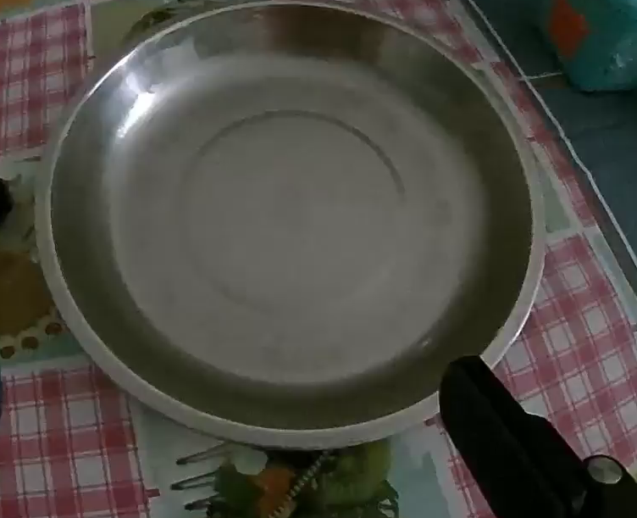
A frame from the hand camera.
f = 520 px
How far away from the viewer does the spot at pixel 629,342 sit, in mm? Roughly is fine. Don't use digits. Two hundred thirty-nine millimetres.
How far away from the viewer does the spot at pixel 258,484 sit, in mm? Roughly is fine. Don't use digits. One hundred ninety-five millimetres.
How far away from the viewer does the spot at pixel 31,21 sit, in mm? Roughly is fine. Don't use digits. Two hundred ninety millimetres.
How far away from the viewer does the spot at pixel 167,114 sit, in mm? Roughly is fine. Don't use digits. Two hundred sixty-two millimetres.
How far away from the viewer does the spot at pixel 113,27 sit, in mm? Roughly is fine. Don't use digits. Two hundred ninety-two millimetres.
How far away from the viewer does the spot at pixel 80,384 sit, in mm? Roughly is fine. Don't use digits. Two hundred five millimetres.
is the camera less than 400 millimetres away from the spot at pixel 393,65 Yes.
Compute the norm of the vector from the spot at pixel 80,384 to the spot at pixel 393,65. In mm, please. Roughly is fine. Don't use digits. Two hundred thirty millimetres.
